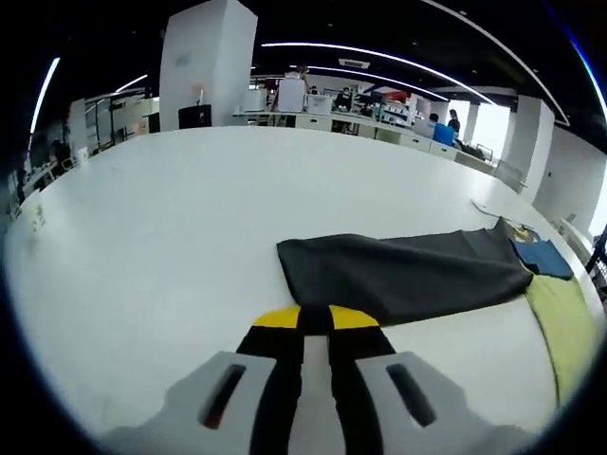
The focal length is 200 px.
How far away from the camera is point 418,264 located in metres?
0.165

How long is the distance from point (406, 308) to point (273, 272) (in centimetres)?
10.5

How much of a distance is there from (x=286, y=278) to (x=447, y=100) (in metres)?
7.468

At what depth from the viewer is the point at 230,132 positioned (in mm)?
690

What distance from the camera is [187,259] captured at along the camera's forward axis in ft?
0.479

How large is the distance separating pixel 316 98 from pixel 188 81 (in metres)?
1.482

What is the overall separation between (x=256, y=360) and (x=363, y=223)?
18.8 centimetres

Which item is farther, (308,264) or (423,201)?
(423,201)

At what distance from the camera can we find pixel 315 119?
6.048 feet

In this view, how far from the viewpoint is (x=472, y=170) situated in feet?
2.459

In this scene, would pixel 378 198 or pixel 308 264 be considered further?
pixel 378 198

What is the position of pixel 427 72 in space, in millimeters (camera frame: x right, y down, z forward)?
(3088, -4058, 3541)

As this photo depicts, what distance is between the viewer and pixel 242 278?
0.459ft

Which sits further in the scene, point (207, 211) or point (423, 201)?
point (423, 201)

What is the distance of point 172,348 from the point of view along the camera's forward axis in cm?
8.1

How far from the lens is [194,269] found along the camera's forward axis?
0.454 ft

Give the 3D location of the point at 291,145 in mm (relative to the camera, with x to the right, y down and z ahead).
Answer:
(-57, -211, 514)

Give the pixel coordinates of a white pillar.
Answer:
[204, 62]
